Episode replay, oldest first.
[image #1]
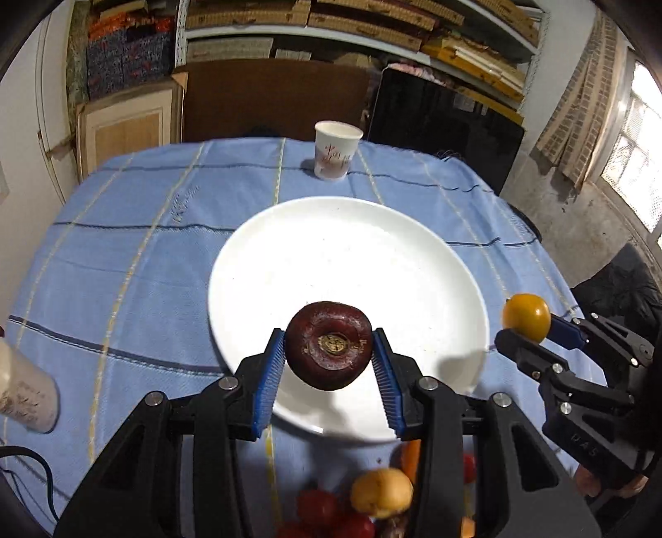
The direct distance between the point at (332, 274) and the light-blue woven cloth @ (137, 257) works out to 0.222 metres.
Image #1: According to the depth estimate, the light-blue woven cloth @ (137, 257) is 0.228 metres from the camera.
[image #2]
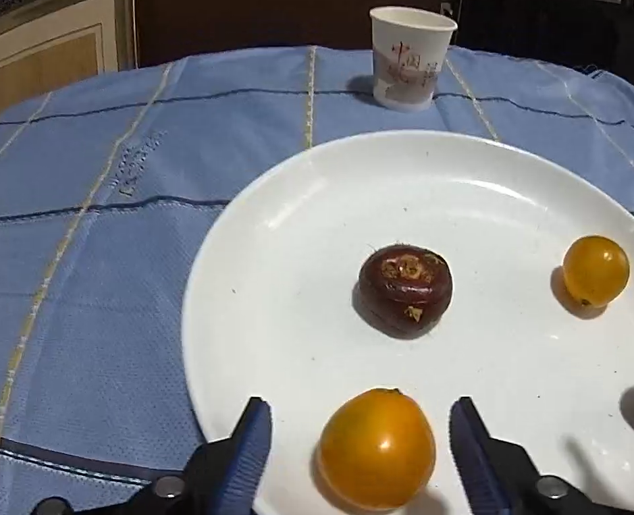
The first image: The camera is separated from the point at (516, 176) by 1.268 metres.
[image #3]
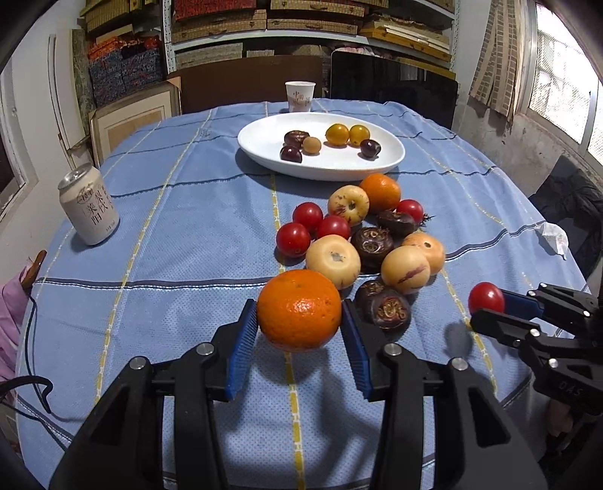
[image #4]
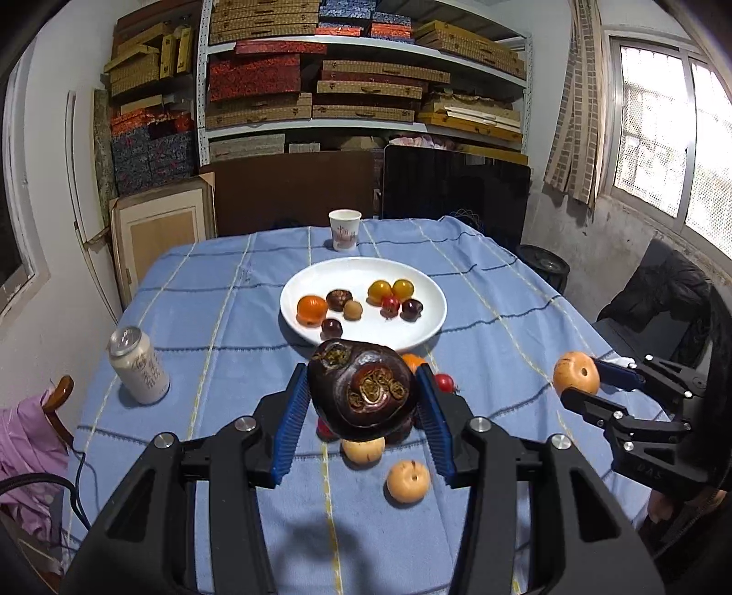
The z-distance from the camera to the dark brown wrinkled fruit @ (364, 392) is 0.103 metres.
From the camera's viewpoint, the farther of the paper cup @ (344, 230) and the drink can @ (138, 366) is the paper cup.
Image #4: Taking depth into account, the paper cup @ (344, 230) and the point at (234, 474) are 0.588 metres apart.
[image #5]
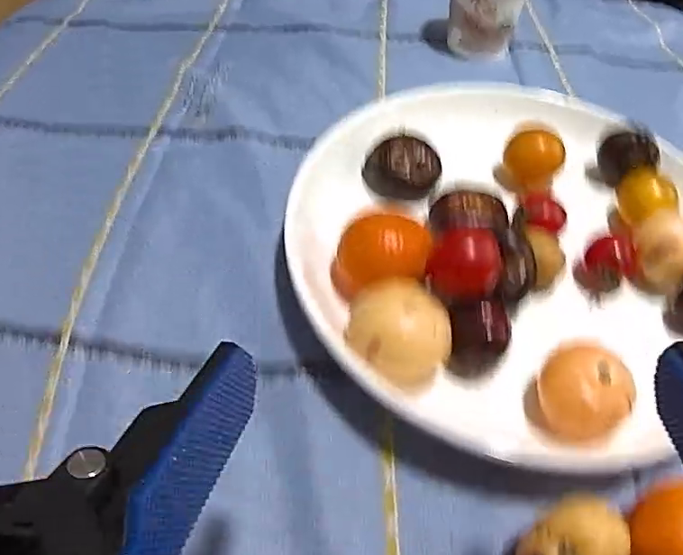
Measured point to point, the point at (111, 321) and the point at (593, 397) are 0.221 metres apart.
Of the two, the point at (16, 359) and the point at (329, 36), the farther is the point at (329, 36).
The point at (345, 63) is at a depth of 0.422 metres.
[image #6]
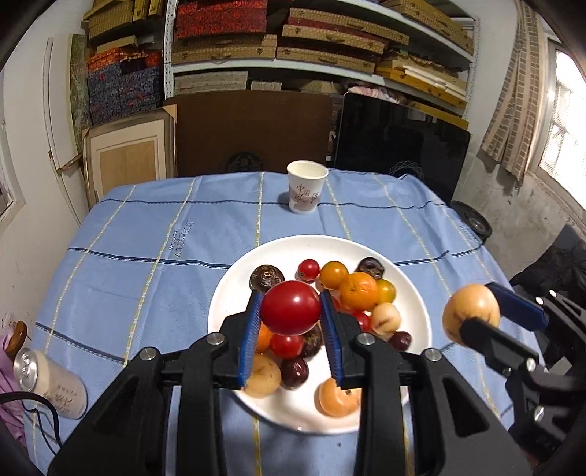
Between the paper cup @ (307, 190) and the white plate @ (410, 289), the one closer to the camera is the white plate.
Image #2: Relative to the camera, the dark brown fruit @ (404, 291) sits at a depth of 0.169 metres.
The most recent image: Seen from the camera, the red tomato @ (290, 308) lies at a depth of 0.102 metres.
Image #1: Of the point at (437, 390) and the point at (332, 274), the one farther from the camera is the point at (332, 274).
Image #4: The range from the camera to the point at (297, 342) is 0.391 metres.
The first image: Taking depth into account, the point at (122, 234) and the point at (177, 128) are 0.929 metres apart.
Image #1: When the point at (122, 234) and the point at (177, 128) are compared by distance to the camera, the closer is the point at (122, 234).
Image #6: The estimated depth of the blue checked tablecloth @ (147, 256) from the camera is 0.307 metres.
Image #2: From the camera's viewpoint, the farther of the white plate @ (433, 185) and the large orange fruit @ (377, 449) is the white plate.
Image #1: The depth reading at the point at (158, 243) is 0.247 metres.
